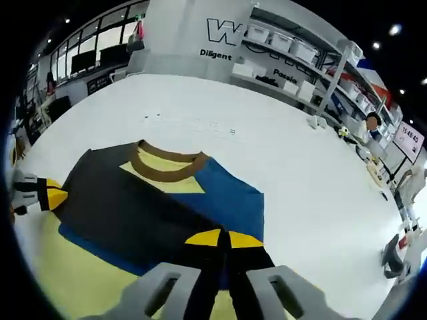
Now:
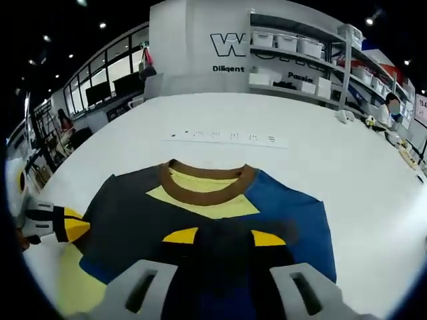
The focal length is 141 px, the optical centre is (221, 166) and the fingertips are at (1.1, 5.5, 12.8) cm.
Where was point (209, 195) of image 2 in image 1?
[166, 173]
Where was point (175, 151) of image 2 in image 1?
[146, 132]
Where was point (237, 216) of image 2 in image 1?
[185, 193]
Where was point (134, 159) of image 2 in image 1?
[109, 136]
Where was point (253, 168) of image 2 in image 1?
[206, 155]
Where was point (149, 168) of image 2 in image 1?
[121, 145]
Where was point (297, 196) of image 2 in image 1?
[239, 184]
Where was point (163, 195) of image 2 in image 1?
[130, 169]
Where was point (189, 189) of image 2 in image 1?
[151, 166]
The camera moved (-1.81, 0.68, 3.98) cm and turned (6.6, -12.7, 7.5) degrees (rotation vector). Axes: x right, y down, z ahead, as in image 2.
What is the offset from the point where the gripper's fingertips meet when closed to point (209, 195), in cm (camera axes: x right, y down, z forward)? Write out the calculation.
Match in image 1: (166, 173)
Lens distortion: small
With the camera's turn undone = (166, 173) rotated by (-6.6, 12.7, -7.5) degrees = (201, 193)
Parallax in x = 201 - 209 = -8 px, too small to triangulate
Estimated depth ≈ 17.4 cm
Right of the camera = (x - centre x) × depth / focal length = (209 - 221) × 17.4 / 141 = -1.5 cm
Down from the camera = (y - centre y) × depth / focal length = (195 - 166) × 17.4 / 141 = 3.6 cm
From the fingertips = (right, down, depth) - fingertips = (-1.5, 3.6, 17.4) - (1.1, 5.5, 12.8) = (-2.6, -1.9, 4.6) cm
Would the fingertips close on that exact spot? no
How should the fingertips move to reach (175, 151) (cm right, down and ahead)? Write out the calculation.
Match in image 1: (146, 132)
Lens distortion: too large to triangulate
Estimated depth ≈ 26.6 cm
Right of the camera ≈ -9.0 cm
Down from the camera ≈ -3.0 cm
From the fingertips = (right, down, depth) - fingertips = (-9.0, -3.0, 26.6) - (1.1, 5.5, 12.8) = (-10.1, -8.5, 13.8) cm
Would the fingertips close on that exact spot? no
